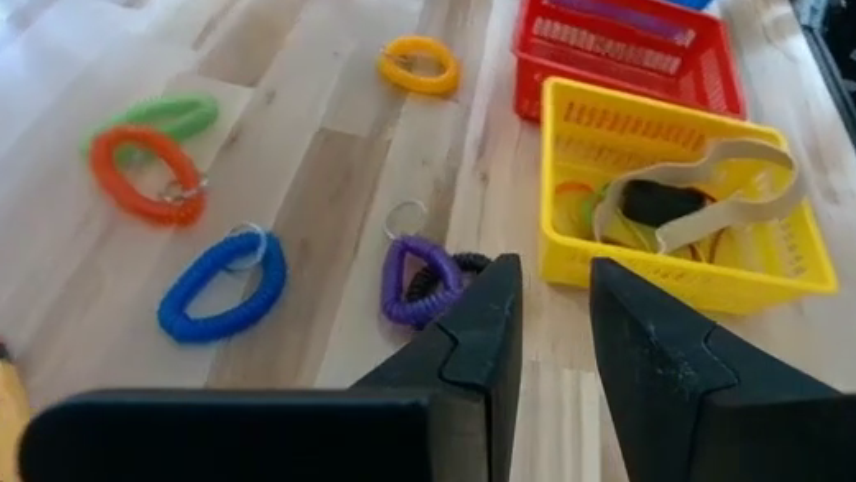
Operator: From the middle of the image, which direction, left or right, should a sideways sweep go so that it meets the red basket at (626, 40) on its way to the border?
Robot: Right.
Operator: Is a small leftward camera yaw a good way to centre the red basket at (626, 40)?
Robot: No.
